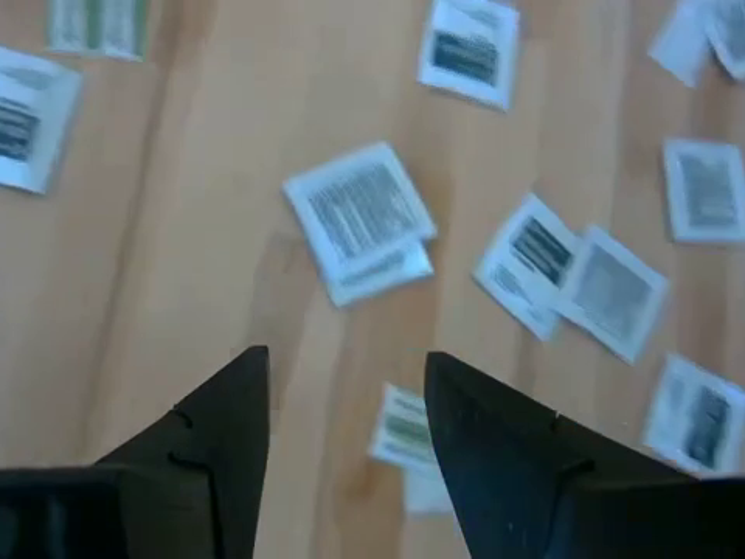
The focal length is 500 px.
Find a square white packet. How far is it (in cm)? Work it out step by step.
Location: (710, 199)
Edge pixels: (703, 141), (714, 240)
Size in pixels = sqrt((714 - 703)**2 + (240 - 141)**2) = 100 px
True size ~ 5.7 cm
Depth = focal length * true size / size in pixels = 500 * 5.7 / 100 = 28.5 cm
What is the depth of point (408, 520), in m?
0.22
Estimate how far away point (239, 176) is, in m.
0.23
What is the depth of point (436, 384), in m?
0.10
